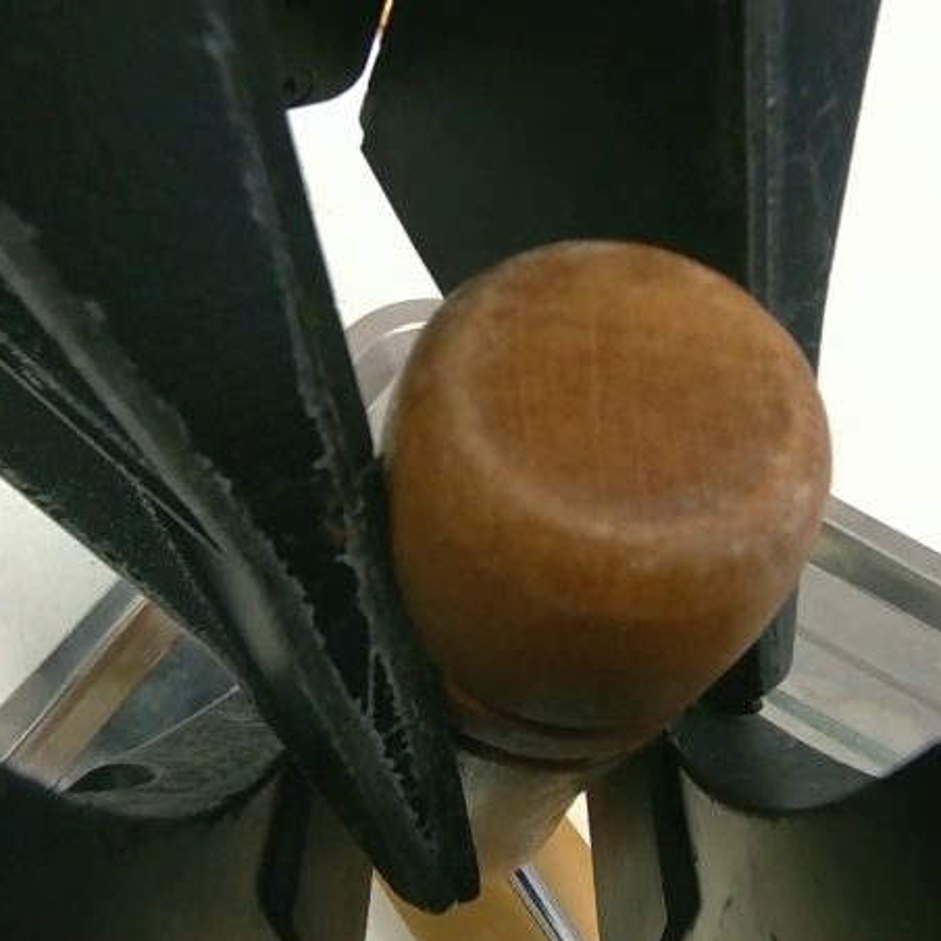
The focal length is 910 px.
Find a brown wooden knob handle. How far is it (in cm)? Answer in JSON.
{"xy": [604, 448], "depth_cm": 5.0}
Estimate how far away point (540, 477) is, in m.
0.05
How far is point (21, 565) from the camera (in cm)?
24.9
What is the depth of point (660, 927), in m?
0.08
